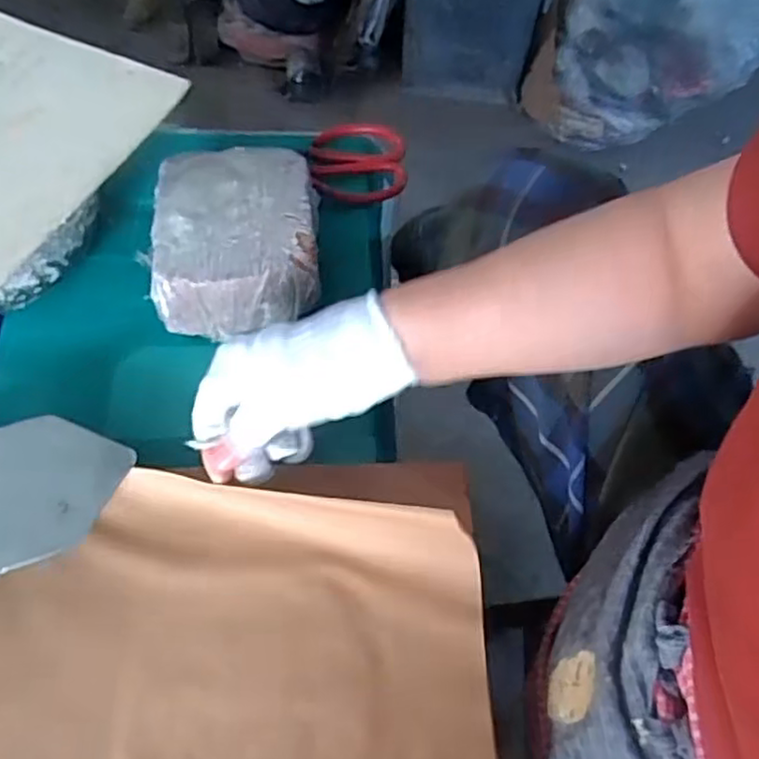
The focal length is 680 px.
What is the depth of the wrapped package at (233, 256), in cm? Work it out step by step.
Opposite edges: (231, 148), (231, 339)
Physical span ≈ 14.7 cm
Span in the image = 339 - 148 = 191 px
Depth = focal length * physical span / span in the image = 680 * 14.7 / 191 = 52.3 cm
